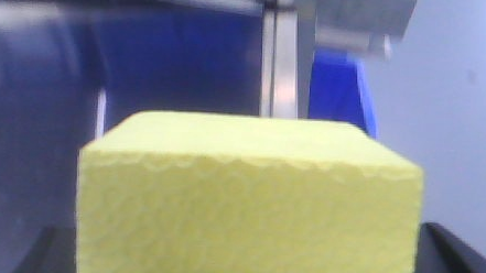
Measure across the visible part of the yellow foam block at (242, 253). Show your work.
Real size ≈ 5.2 cm
Edges: (77, 253), (414, 253)
Size in the image = 414 - 77 = 337 px
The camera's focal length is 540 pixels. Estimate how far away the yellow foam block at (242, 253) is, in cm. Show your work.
Distance = focal length × real size / size in the image = 540 × 5.2 / 337 = 8.3 cm
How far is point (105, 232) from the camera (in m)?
0.081
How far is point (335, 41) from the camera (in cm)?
71.2
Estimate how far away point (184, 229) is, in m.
0.081
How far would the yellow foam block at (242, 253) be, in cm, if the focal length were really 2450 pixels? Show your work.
Distance = focal length × real size / size in the image = 2450 × 5.2 / 337 = 37.8 cm
